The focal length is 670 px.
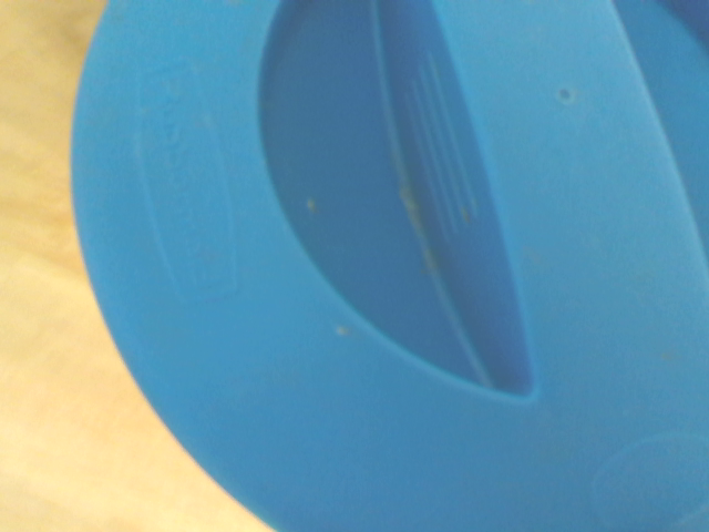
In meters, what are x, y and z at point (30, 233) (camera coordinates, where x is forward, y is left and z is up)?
(0.342, 0.164, 0.013)

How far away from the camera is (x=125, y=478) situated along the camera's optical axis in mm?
335

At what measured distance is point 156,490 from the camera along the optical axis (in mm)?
336

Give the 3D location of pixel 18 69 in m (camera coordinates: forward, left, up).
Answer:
(0.342, 0.170, 0.096)

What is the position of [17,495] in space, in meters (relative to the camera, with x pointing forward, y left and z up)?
(0.327, 0.164, -0.114)

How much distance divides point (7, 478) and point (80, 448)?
36 millimetres

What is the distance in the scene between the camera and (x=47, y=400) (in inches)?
13.22

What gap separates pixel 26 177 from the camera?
13.49 inches

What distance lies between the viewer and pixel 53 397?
1.103 feet

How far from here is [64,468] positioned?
1.090ft

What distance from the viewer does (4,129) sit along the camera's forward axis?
13.45 inches

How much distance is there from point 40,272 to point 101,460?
3.90 inches

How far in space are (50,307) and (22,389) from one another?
1.65 inches

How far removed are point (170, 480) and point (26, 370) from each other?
0.090m

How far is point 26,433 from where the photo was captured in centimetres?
33.2

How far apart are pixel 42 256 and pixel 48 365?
55 millimetres

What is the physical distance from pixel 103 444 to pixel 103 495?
0.96 inches

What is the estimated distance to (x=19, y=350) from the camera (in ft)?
1.104
